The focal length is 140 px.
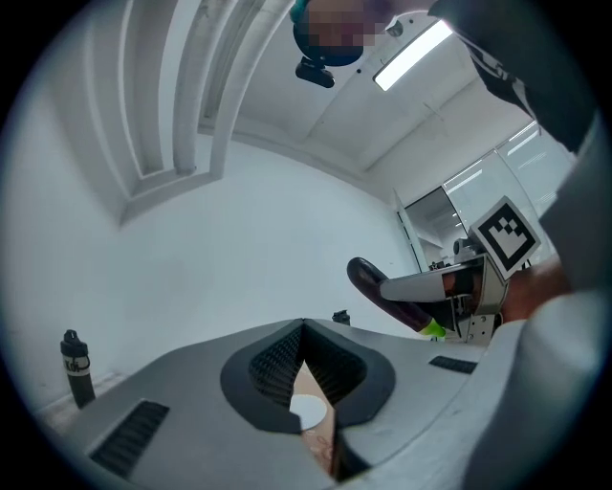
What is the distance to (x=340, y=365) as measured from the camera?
2.43 inches

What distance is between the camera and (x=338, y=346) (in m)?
0.06
